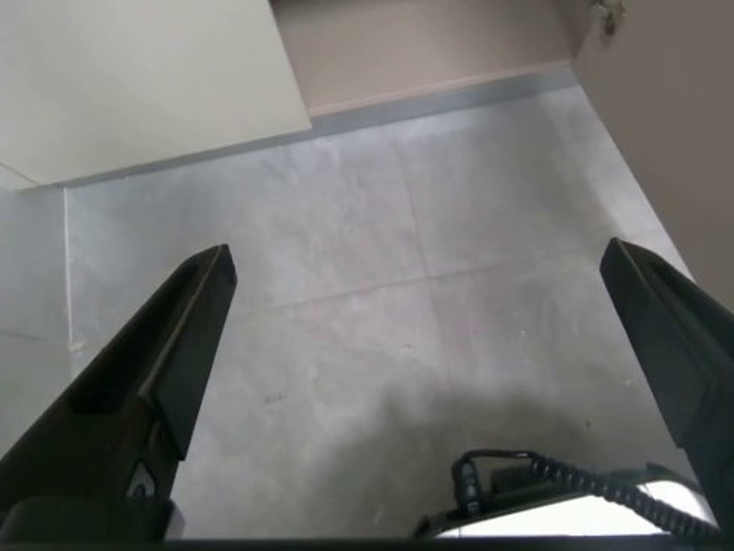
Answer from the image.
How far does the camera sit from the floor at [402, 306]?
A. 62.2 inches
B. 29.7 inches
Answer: B
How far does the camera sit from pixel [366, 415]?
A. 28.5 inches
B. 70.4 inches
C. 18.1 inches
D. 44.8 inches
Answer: A
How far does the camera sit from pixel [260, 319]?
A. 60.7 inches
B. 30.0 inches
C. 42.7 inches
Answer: B
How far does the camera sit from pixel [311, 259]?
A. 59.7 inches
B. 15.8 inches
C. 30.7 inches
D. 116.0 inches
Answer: C
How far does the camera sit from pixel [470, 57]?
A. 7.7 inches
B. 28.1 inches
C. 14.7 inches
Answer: B
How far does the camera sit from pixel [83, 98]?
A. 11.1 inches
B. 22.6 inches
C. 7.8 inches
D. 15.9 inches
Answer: B
